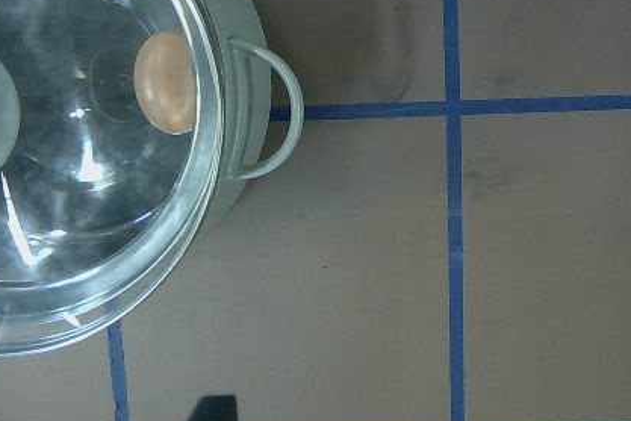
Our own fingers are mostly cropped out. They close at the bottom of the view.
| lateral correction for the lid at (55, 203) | left |
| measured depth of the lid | 42.0 centimeters |
